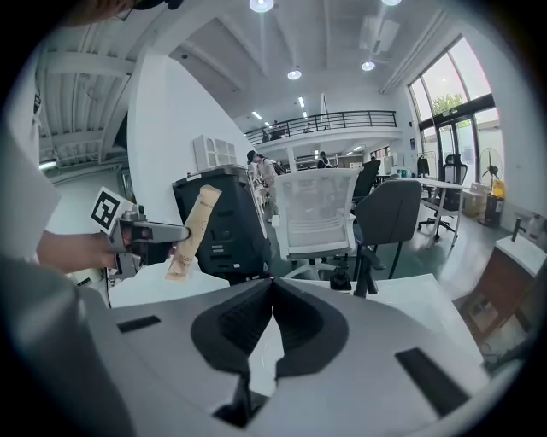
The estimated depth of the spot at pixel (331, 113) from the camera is four hundred twenty centimetres.
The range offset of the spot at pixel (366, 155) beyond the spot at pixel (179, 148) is three hundred thirty-seven centimetres.
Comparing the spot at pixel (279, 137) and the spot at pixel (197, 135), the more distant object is the spot at pixel (279, 137).
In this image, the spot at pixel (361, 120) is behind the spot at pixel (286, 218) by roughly three hundred fifteen centimetres.
